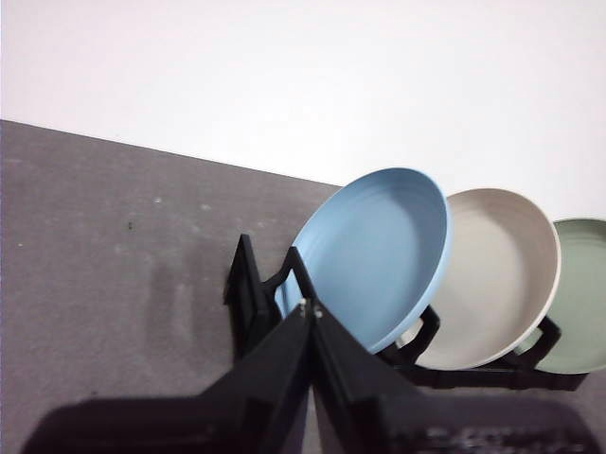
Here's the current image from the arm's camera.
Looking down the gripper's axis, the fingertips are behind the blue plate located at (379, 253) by 10.1 inches.
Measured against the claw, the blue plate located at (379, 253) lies right.
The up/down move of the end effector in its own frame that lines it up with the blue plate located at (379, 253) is 3.7 inches down.
